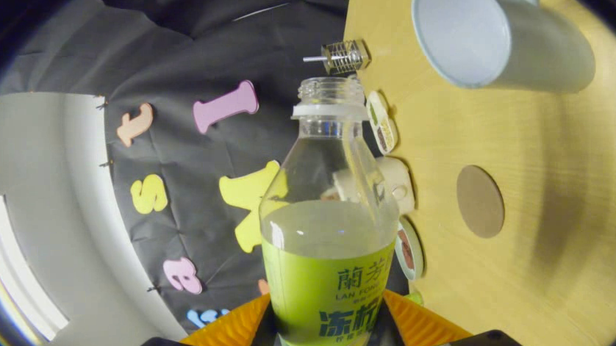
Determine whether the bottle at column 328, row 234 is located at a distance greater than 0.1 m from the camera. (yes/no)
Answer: no
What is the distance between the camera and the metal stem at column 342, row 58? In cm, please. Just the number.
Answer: 54.6
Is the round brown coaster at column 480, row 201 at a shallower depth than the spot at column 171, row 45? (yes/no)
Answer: yes
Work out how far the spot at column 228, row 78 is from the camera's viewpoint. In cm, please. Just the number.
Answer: 84.7
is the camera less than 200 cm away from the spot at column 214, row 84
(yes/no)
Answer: yes
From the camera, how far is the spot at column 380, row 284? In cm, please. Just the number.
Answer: 8.2
